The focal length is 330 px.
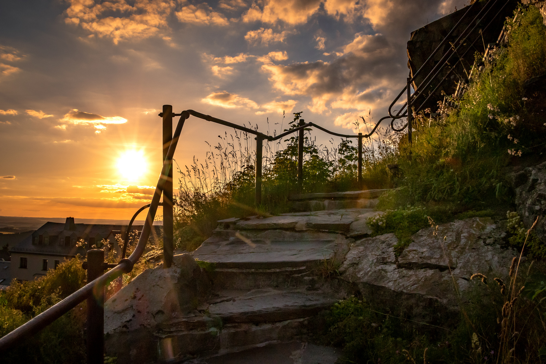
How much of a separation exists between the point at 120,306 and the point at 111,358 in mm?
403

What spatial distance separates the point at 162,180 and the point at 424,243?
2.47m

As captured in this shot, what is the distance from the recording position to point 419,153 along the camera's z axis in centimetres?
466

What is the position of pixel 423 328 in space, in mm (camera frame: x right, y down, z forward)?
(1131, 1098, 2467)

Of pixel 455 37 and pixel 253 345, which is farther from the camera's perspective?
pixel 455 37

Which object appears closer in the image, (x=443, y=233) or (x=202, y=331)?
(x=202, y=331)

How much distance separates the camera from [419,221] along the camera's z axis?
3.51 meters

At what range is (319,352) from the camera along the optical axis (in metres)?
2.49

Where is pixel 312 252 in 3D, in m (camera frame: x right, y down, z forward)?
(0.45, 0.79, 3.68)

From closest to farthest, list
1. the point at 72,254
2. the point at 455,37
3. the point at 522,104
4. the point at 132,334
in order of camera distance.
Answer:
1. the point at 132,334
2. the point at 522,104
3. the point at 455,37
4. the point at 72,254

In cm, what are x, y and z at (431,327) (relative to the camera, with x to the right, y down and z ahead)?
(118, 108, 244)

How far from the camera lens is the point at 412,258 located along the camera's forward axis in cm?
299

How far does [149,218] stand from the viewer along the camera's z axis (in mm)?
2344

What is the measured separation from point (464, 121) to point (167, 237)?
3.78 metres

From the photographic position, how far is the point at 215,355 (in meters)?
2.55

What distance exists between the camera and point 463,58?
329 inches

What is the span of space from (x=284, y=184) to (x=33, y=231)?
3286cm

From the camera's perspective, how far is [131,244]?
643 cm

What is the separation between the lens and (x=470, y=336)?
2.08 metres

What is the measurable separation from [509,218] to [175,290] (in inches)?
121

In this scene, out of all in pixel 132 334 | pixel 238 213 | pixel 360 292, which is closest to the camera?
pixel 132 334

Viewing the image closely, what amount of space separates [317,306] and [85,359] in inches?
72.9

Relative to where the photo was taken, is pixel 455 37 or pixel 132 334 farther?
pixel 455 37
